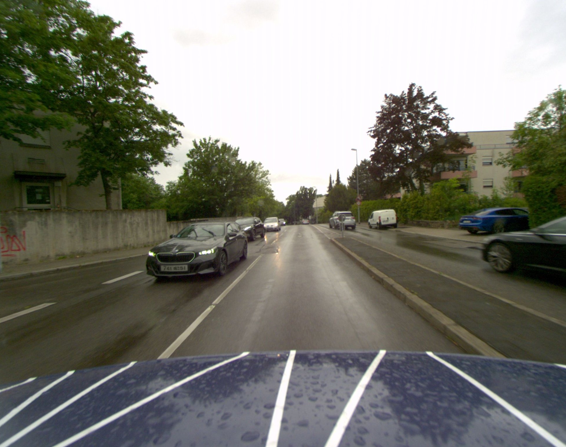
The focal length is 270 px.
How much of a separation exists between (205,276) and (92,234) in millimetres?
9323

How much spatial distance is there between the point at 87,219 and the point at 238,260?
27.0 feet

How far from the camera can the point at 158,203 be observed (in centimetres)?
4108

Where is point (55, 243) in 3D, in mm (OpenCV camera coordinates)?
(-9345, 803, 11400)

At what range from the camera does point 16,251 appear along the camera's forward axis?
33.8ft

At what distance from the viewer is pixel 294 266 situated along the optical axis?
28.4ft

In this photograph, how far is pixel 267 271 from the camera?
26.9 feet

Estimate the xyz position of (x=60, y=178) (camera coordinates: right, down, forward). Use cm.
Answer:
(-1266, -260, 1572)

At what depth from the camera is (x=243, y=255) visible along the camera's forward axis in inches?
395

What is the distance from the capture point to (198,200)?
3524 centimetres

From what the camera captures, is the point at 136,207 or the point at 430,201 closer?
the point at 430,201

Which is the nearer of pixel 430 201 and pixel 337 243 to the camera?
pixel 337 243

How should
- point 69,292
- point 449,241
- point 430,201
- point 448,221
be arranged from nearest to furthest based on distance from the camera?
point 69,292 < point 449,241 < point 448,221 < point 430,201

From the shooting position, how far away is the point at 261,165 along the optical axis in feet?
214

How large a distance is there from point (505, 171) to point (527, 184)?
25771 mm

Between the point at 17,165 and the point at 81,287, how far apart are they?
1349 centimetres

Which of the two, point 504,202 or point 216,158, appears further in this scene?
point 216,158

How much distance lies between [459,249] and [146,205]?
41982mm

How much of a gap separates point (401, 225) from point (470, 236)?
1124cm

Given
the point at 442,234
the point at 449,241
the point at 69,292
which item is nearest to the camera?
the point at 69,292

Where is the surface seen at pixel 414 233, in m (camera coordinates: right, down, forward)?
(9.16, 0.69, 18.06)

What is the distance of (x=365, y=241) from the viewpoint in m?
14.4

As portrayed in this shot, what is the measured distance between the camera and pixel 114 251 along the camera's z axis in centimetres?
1387
